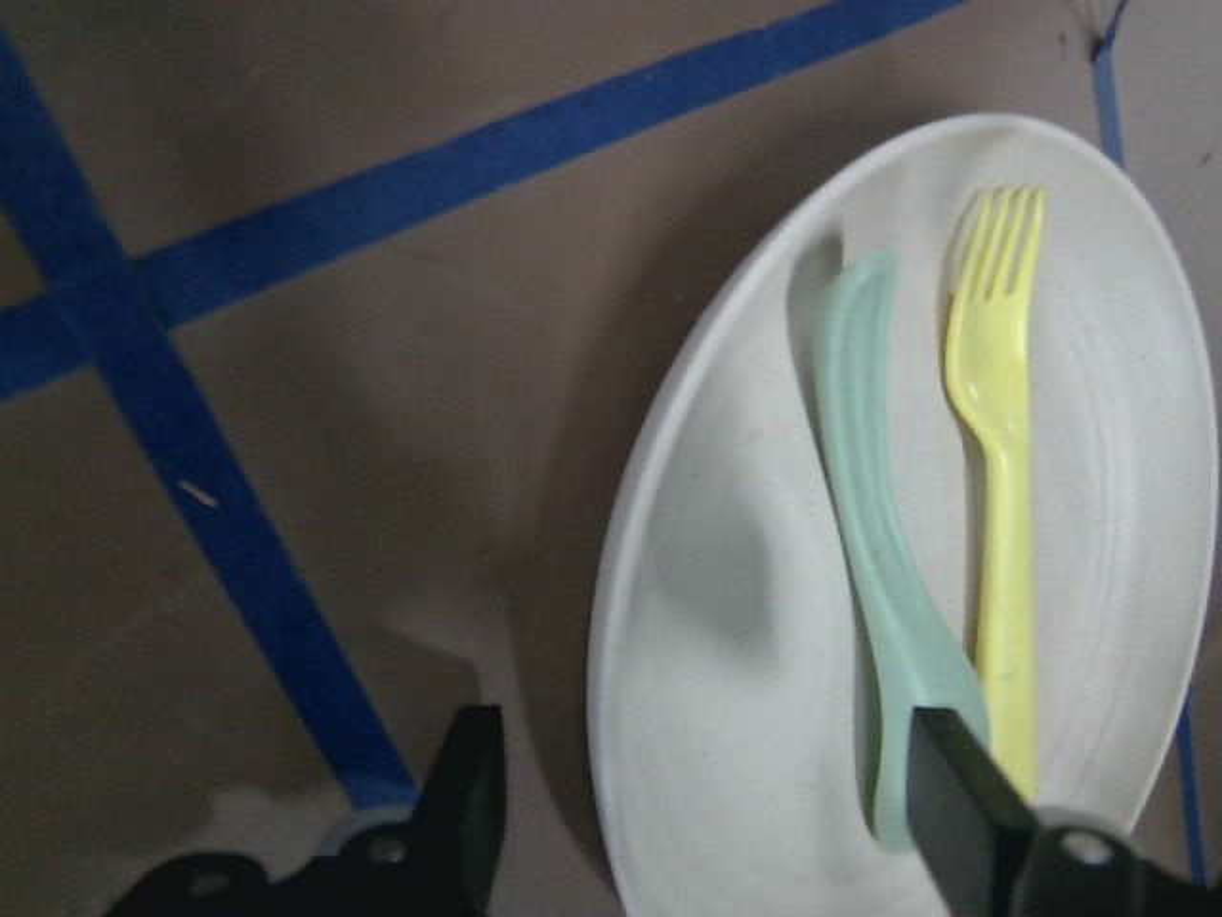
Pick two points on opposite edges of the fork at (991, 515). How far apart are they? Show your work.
Physical size ≈ 12.8 cm
Endpoints: (989, 709), (995, 189)
Size in the image = √((995 − 989)² + (709 − 189)²) = 520 px
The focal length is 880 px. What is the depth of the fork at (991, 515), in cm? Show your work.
Distance = focal length × physical size ÷ size in the image = 880 × 12.8 ÷ 520 = 21.7 cm
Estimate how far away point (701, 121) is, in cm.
16.8
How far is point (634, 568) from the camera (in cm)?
16.8
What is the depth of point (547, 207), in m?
0.151
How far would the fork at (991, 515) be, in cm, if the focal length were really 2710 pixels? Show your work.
Distance = focal length × physical size ÷ size in the image = 2710 × 12.8 ÷ 520 = 66.7 cm
